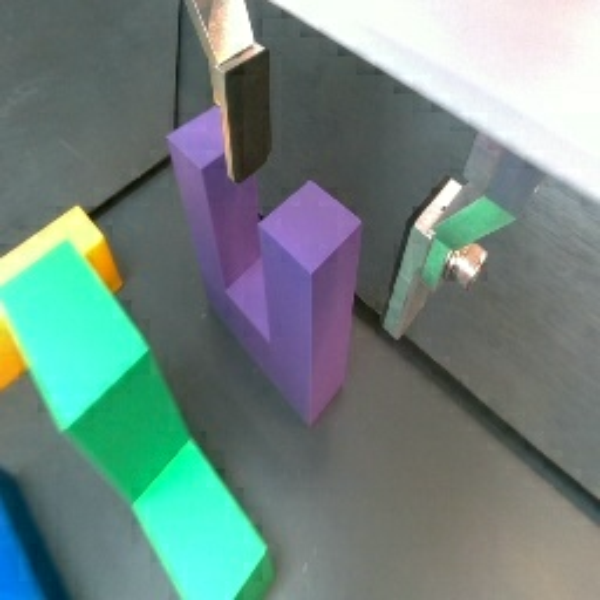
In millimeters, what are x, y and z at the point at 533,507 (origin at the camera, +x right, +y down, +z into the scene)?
(125, 80, 190)

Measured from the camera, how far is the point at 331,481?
19.8cm

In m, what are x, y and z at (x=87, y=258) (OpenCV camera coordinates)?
(-0.134, -0.021, 0.238)

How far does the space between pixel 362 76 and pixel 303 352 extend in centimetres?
15.7

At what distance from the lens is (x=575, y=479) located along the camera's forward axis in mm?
195

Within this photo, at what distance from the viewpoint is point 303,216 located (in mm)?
151

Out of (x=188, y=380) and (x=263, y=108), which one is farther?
(x=188, y=380)

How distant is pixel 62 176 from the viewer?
28.6cm

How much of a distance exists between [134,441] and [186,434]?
0.028m

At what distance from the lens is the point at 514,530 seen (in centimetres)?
18.5

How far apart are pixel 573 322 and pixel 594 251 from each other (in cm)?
2.8

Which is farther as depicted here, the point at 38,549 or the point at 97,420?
the point at 38,549

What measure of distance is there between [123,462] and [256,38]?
0.850ft

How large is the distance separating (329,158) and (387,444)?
0.488ft

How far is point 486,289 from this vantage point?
208 mm

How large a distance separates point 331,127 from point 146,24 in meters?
0.193

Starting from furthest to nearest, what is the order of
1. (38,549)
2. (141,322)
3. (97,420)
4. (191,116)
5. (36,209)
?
(191,116) > (36,209) > (141,322) > (38,549) > (97,420)

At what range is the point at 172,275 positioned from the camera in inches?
10.73

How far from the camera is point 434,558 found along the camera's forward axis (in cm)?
17.9

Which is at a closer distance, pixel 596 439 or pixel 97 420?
pixel 97 420

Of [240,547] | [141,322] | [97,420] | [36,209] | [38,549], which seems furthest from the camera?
[36,209]

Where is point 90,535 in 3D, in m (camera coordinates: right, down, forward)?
(-0.104, 0.090, 0.187)

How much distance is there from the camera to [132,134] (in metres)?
0.316
